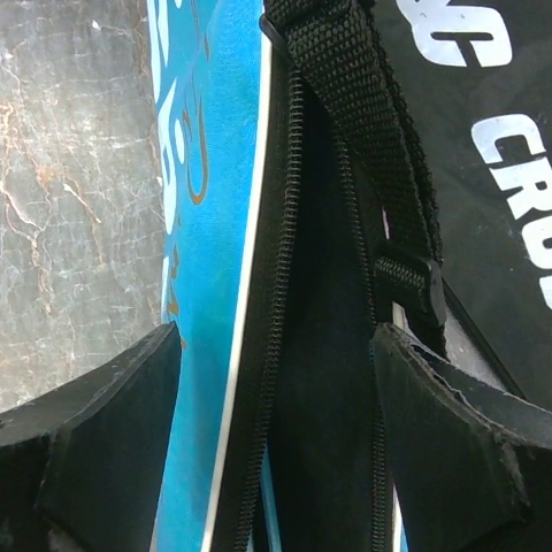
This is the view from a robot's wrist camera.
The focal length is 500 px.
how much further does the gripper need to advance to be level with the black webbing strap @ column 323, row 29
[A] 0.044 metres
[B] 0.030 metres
B
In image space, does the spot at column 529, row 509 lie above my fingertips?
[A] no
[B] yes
A
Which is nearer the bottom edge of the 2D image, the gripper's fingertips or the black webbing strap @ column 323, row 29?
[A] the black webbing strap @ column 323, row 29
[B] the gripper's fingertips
B
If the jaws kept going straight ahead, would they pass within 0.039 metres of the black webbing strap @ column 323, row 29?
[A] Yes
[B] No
B
